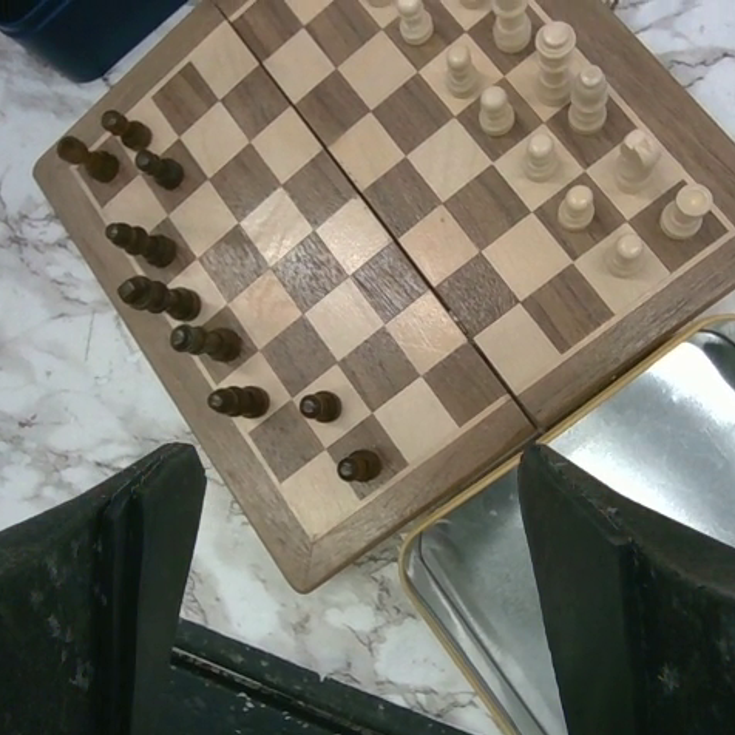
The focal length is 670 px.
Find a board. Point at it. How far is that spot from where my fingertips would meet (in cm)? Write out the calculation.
Where the fingertips would meet: pixel (357, 460), depth ≈ 14.9 cm
Board: pixel (379, 255), depth ≈ 32.9 cm
Forward = object depth − fingertip depth = 32.9 − 14.9 = 18.0 cm
Right of the fingertips ≈ 0.4 cm
Down from the fingertips ≈ -7.7 cm
Straight-line distance = √(forward² + right² + down²) = √(18.0² + 0.4² + (-7.7)²) = 19.6 cm
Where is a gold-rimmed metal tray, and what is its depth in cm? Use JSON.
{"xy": [715, 436], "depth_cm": 30.6}
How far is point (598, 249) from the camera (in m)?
0.304
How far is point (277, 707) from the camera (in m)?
0.359
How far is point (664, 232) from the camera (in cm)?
29.6
